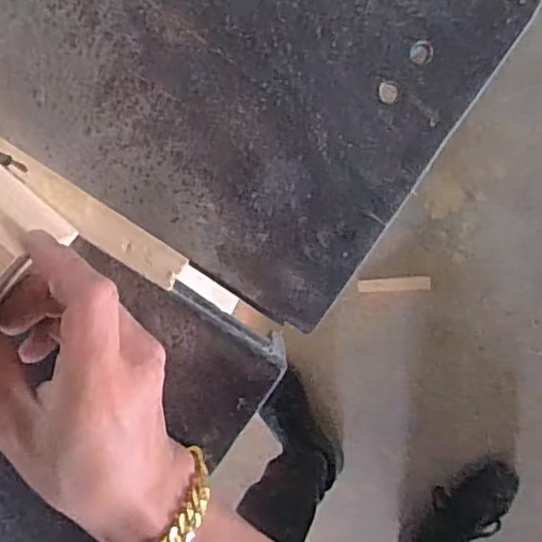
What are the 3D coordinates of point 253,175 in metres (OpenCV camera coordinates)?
(-0.008, -0.047, 0.293)

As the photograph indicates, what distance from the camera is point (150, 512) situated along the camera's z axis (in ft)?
0.929

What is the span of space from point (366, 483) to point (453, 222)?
0.511m

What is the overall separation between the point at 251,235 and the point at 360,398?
89.8 centimetres

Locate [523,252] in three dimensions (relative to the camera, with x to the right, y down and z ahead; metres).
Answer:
(0.434, -0.034, 1.038)

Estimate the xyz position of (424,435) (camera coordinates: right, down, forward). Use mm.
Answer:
(289, 307, 1160)

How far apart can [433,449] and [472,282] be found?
0.332 metres

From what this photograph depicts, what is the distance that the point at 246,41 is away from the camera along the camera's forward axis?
279 millimetres

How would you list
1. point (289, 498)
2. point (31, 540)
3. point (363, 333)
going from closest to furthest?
point (31, 540) → point (289, 498) → point (363, 333)

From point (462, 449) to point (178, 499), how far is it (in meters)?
0.971

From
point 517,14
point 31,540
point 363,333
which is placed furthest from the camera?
point 363,333

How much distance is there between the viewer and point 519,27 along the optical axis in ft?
0.893

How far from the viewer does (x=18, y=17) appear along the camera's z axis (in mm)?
280

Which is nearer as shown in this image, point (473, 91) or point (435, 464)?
point (473, 91)

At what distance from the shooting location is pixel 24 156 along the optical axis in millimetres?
296

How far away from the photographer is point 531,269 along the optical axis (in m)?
1.047

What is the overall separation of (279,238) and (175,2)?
4.80 inches

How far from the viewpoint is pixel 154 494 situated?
285 mm

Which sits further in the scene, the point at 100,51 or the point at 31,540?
the point at 31,540

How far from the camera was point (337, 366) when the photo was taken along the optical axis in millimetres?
1120

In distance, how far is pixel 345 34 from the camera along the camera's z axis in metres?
0.277

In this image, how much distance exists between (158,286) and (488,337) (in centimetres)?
92.0

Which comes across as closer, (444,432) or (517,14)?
(517,14)
